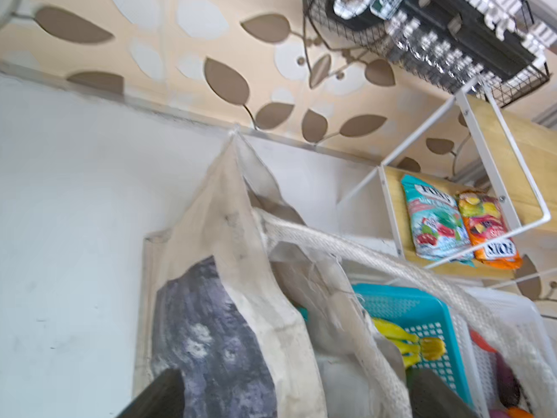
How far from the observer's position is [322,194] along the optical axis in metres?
0.660

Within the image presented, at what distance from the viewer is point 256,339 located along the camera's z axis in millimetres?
252

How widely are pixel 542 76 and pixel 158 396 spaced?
55.9cm

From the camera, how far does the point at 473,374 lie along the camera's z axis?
0.455m

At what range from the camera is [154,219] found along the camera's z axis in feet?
1.642

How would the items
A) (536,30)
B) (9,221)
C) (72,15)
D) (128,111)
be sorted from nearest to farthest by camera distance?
(536,30)
(9,221)
(72,15)
(128,111)

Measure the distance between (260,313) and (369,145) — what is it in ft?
2.067

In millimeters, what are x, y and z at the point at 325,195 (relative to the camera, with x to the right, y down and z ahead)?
(113, -28, 661)

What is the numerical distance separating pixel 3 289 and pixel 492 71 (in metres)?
0.717

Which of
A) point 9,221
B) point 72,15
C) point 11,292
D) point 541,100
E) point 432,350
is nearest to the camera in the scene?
point 11,292

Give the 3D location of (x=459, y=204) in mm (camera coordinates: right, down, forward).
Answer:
(357, -9, 532)

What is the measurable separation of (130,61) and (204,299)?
47.8 cm

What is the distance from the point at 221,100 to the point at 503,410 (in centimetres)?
86.3

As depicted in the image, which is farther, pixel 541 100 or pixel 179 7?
pixel 541 100

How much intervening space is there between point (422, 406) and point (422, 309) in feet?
1.725

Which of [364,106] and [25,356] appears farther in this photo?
[364,106]

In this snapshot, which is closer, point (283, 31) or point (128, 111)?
point (283, 31)

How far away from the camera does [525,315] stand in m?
0.593

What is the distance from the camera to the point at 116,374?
38.9 cm

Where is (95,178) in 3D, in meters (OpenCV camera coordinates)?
(-0.302, -0.046, 0.498)

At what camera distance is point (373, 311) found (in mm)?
517

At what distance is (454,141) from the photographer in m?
0.759

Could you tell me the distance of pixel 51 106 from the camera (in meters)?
0.530
